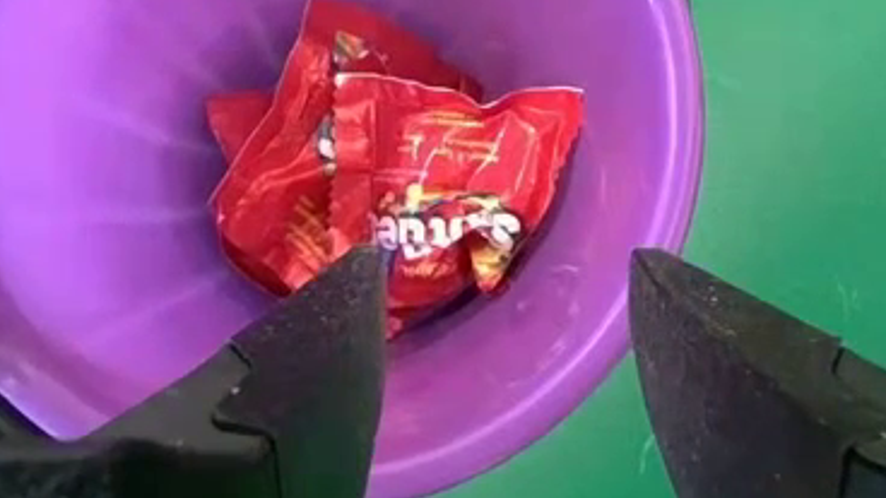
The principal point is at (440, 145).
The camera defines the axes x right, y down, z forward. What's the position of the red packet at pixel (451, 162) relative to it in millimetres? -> 3, 5, 222
